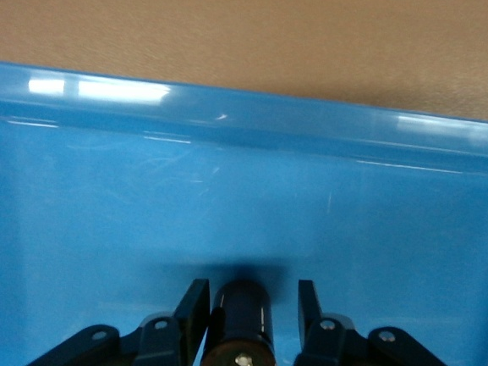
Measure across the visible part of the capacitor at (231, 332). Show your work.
Actual span ≈ 2.5 cm
Endpoints: (207, 332), (271, 332)
Span in the image = 271 − 207 = 64 px
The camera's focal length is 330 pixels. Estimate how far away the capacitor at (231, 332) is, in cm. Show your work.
Distance from the camera = focal length × actual span / span in the image = 330 × 2.5 / 64 = 12.9 cm
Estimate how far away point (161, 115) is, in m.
0.123
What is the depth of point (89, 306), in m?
0.167
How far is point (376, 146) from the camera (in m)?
0.145
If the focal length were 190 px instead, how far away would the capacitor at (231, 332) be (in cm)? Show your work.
Distance from the camera = focal length × actual span / span in the image = 190 × 2.5 / 64 = 7.4 cm
